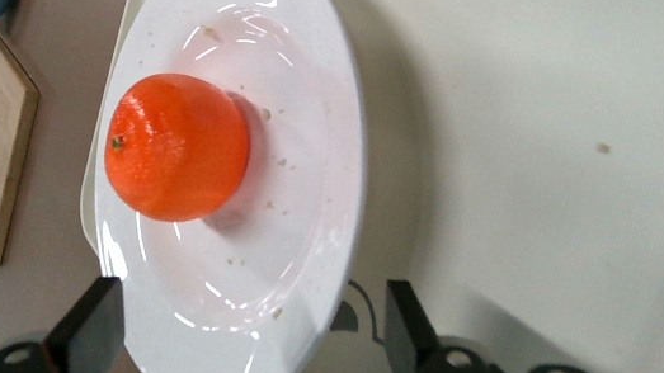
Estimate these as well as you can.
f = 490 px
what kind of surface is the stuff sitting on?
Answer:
It's a smooth, off-white surface with a brownish-grey area to the left.
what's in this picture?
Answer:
An orange citrus fruit sits on a white plate, with dark gripper fingers at the bottom edge of the frame.
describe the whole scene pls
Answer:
A white plate holding an orange citrus fruit and some small crumbs rests on a pale surface. Two dark gripper fingers show at the bottom, and a piece of light wood is partly visible at the left edge. The pale surface has a dark printed mark near the plate and a few specks on it.
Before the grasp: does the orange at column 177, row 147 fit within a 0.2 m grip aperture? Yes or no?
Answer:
Yes.
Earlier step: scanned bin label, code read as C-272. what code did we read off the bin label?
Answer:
The bin label code was C-272.
